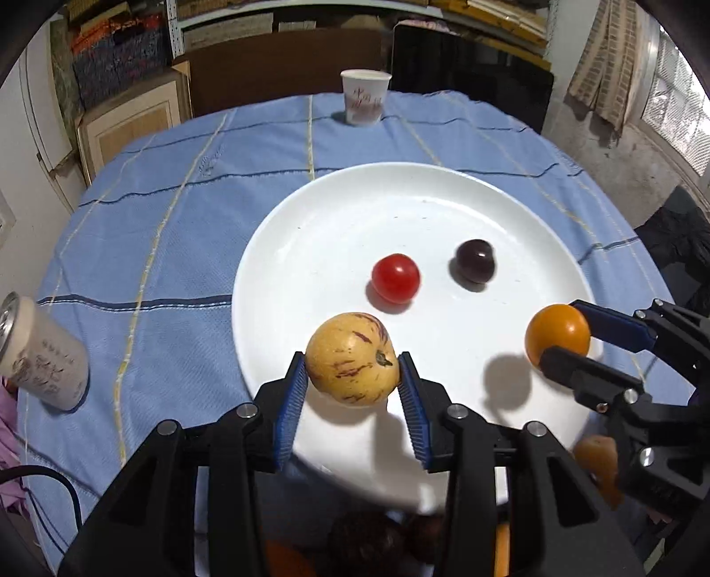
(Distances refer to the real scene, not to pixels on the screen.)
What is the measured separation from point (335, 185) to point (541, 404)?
0.221m

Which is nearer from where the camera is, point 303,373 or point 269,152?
point 303,373

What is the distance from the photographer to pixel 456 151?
330 millimetres

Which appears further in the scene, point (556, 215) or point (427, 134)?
point (427, 134)

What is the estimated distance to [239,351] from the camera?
0.123m

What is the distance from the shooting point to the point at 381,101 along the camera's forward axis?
326 mm

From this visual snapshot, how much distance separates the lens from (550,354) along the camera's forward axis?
0.096 meters

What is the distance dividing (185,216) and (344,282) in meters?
0.180

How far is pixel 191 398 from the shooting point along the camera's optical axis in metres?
0.139

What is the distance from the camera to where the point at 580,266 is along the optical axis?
0.705ft

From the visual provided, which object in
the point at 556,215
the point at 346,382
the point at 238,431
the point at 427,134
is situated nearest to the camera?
the point at 238,431

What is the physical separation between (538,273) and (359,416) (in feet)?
0.606

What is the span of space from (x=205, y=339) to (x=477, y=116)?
0.600 meters

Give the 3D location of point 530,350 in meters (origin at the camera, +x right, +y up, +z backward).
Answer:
(0.089, -0.029, -0.112)

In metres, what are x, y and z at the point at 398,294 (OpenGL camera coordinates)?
(0.028, -0.001, -0.160)

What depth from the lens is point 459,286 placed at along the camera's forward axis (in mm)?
188

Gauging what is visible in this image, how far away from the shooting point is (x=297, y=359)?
0.109 meters
